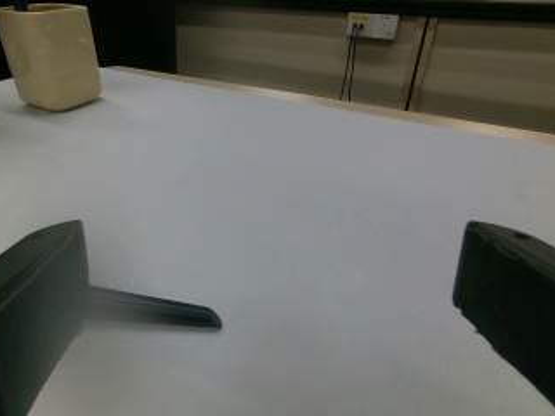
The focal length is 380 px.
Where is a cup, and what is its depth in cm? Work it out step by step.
Position in the image: (47, 39)
Opposite edges: (9, 63), (94, 46)
Size in the image = √((94 − 9)² + (63 − 46)²) = 87 px
Real size ≈ 9.7 cm
Depth = focal length × real size ÷ size in the image = 380 × 9.7 ÷ 87 = 42.4 cm
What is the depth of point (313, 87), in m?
1.584
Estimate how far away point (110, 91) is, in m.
0.524
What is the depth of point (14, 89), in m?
0.537
